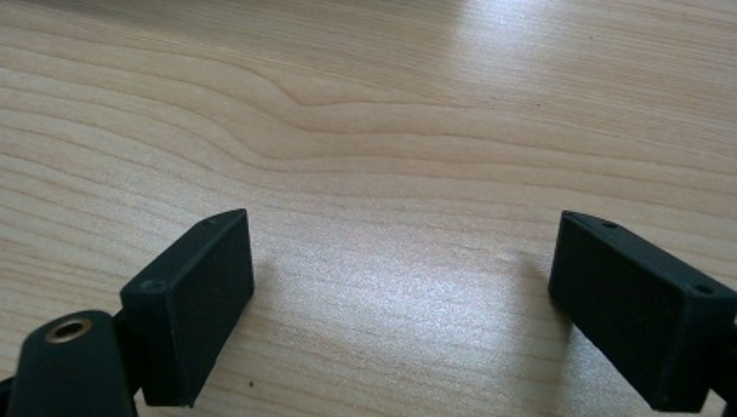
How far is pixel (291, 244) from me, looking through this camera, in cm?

About 10.9 centimetres from the camera.

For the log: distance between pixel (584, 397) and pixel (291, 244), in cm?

8.4 centimetres or so.

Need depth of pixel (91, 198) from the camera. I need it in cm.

It's 11.6 centimetres away.

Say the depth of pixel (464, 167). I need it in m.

0.123 metres or so.

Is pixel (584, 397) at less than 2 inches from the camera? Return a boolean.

false

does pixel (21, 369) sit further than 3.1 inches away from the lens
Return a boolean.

false

